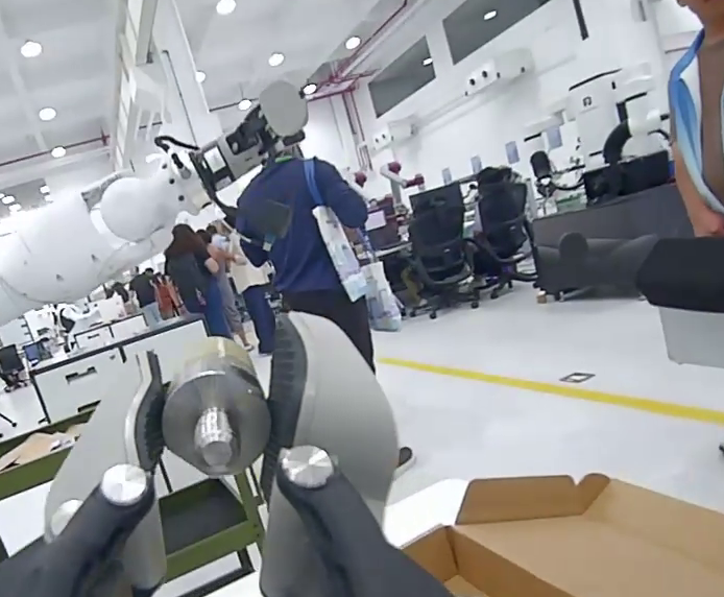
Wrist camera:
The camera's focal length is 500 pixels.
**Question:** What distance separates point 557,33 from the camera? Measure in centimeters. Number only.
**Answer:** 545.4

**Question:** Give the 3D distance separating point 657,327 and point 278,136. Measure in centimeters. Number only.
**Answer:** 279.9

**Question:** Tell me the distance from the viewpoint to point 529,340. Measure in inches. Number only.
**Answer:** 125.8

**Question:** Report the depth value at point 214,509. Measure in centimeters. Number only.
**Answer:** 118.8

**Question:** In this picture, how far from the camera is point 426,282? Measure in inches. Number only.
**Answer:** 177.9

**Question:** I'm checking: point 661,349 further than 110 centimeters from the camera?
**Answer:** yes

